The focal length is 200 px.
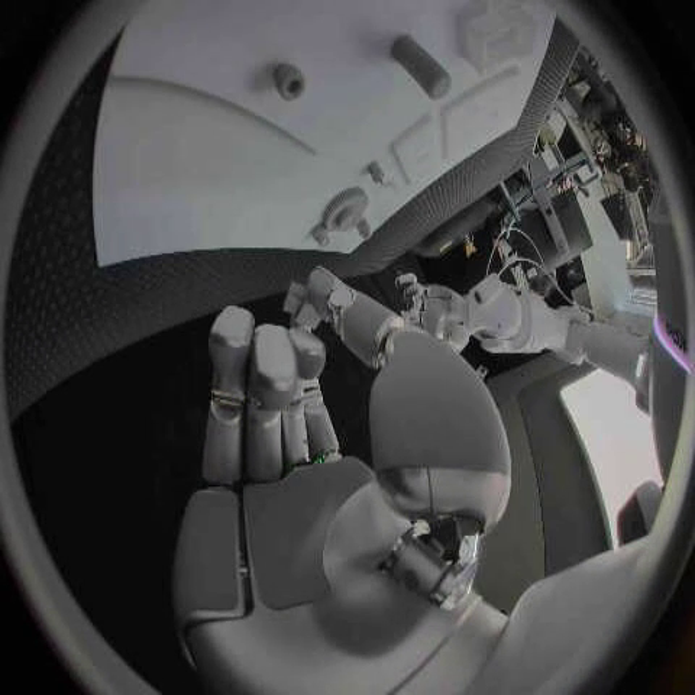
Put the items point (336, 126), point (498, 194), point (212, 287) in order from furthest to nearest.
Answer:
point (498, 194) → point (212, 287) → point (336, 126)

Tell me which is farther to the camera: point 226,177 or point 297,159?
point 297,159

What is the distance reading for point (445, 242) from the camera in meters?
1.39

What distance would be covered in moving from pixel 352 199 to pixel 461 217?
4.443 ft

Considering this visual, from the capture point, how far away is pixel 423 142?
0.16m

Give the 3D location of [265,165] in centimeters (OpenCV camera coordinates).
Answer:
(-5.6, -10.6, 11.3)

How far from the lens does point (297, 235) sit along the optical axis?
228 millimetres

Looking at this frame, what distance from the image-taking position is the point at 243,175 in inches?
4.31

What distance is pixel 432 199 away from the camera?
351 mm

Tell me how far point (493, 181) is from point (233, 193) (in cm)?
68.0

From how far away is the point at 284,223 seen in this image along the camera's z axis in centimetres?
19.1

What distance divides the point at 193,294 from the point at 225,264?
5.0 centimetres

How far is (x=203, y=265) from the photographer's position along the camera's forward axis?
16.2 centimetres

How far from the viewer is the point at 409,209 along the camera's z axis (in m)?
0.35

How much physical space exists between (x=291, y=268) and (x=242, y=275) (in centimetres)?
9.5

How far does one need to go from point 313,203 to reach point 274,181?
0.206ft

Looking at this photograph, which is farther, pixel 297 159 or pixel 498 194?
pixel 498 194

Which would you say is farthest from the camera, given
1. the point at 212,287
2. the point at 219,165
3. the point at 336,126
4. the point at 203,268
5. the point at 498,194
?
the point at 498,194

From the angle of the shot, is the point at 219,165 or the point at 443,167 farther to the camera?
the point at 443,167

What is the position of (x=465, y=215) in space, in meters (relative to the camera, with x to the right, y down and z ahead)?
(0.848, -0.723, 1.067)

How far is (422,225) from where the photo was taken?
49.5cm

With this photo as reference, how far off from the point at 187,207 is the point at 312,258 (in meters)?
0.23

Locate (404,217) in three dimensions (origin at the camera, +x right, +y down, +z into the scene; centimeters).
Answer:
(13.8, -22.7, 38.3)
